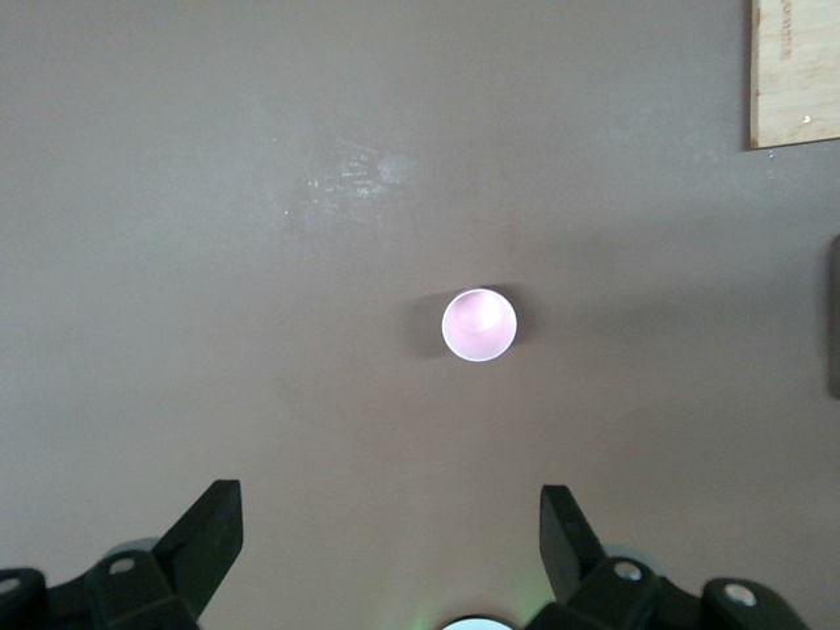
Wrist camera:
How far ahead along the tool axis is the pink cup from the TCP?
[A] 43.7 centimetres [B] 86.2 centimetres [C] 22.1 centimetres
A
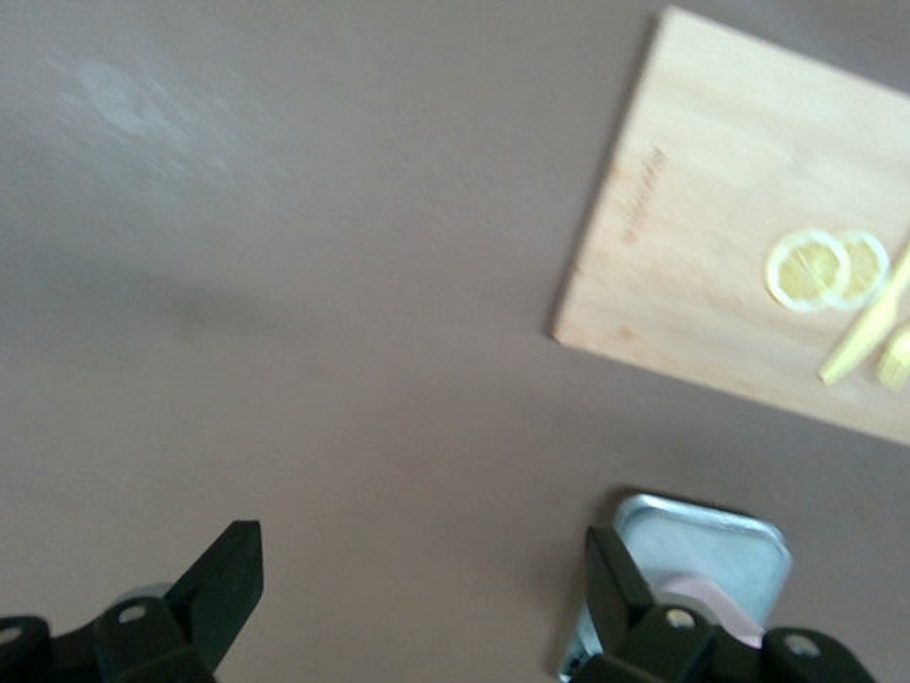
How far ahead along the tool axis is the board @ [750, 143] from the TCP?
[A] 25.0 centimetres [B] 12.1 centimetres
A
